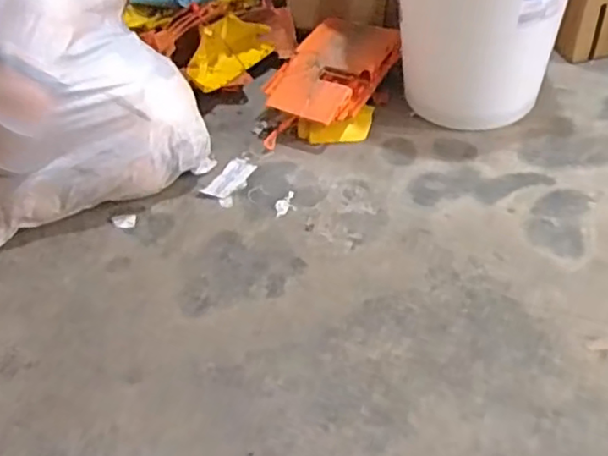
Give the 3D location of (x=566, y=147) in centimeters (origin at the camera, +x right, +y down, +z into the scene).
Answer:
(62.1, -19.2, 151.2)

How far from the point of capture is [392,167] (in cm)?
150.2

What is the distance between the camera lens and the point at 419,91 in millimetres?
1557

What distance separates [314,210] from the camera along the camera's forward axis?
4.680 ft

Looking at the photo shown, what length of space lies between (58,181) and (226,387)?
0.568 metres

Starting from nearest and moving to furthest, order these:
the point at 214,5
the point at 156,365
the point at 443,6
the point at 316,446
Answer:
1. the point at 316,446
2. the point at 156,365
3. the point at 443,6
4. the point at 214,5

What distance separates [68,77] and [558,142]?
1.114m

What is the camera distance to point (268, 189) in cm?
147.6

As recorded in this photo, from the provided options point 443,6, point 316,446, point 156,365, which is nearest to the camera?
point 316,446

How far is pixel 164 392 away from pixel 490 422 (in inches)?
22.38

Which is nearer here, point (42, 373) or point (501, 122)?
point (42, 373)

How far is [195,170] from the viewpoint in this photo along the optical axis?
1460 millimetres

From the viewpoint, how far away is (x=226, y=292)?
1283mm

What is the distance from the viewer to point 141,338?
48.54 inches

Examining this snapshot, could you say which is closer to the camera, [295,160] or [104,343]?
[104,343]

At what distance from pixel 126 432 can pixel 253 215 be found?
1.753 feet

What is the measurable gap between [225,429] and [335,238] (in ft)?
1.517

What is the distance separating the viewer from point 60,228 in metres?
1.420

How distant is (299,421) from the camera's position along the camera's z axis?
43.31 inches

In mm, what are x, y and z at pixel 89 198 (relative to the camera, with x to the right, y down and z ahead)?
(-476, -66, 1383)

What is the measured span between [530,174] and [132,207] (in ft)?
3.019

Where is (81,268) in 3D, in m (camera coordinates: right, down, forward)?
(-0.479, 0.086, 1.353)

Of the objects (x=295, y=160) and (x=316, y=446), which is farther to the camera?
(x=295, y=160)
